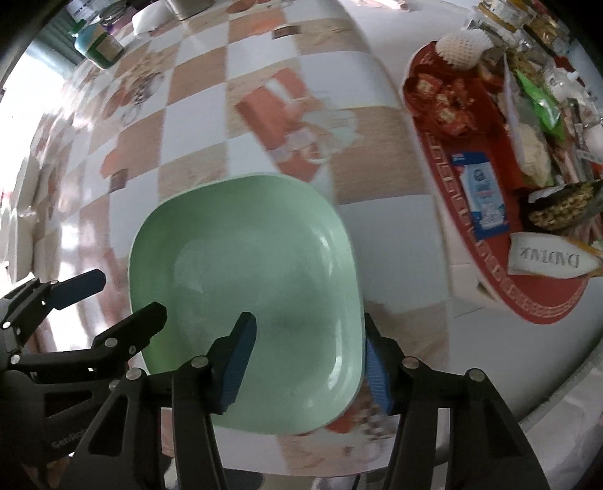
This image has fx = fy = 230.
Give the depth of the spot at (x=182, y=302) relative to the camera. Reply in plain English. The spot at (x=182, y=302) has a depth from the camera of 0.159 m.
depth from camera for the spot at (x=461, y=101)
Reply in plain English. The distance between the lens and the spot at (x=461, y=101) is 0.291 m.
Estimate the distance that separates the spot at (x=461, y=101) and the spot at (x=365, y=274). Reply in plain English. The distance of the spot at (x=461, y=101) from the spot at (x=365, y=274) is about 0.431 m.
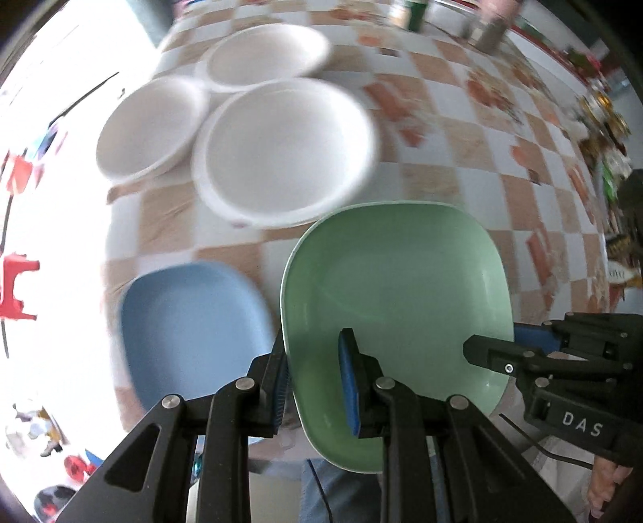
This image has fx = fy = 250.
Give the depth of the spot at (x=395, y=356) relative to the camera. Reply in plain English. The spot at (x=395, y=356) has a depth from the camera of 0.137 m.
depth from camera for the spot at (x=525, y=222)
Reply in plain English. The distance between the lens and the spot at (x=525, y=222) is 0.215 m.
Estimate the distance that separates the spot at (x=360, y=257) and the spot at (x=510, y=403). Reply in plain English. The distance of the spot at (x=360, y=257) from the spot at (x=510, y=403) is about 0.267 m.
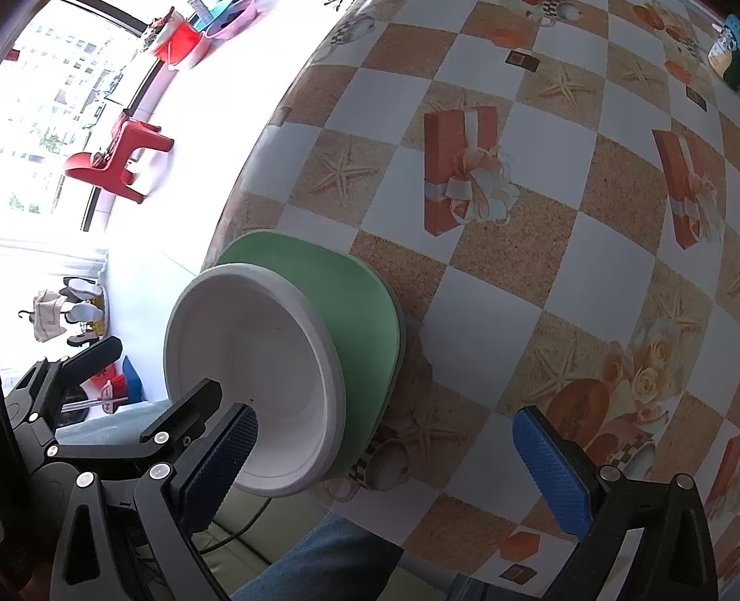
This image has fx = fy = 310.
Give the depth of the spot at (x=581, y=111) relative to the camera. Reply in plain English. The spot at (x=581, y=111) has a depth from the camera of 0.151 m.
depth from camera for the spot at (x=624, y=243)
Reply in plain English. The distance between the lens and the spot at (x=624, y=243) is 0.144 m.
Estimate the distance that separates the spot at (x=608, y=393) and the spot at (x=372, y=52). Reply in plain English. The distance of the spot at (x=608, y=393) from the spot at (x=372, y=52) is about 0.312 m.
